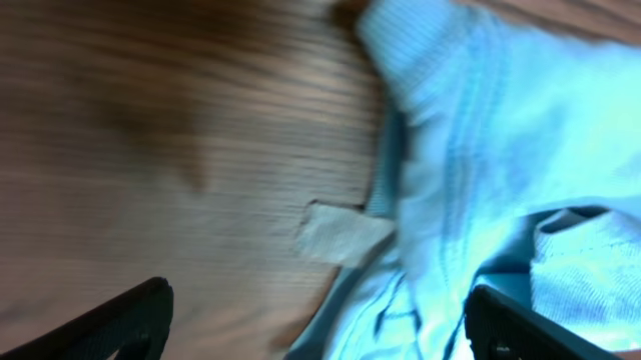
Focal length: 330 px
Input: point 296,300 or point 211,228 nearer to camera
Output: Point 211,228.
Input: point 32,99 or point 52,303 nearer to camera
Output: Point 32,99.
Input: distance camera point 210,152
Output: 10.7 cm.
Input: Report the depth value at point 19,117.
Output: 9.3 cm.
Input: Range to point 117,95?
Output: 9.4 cm.
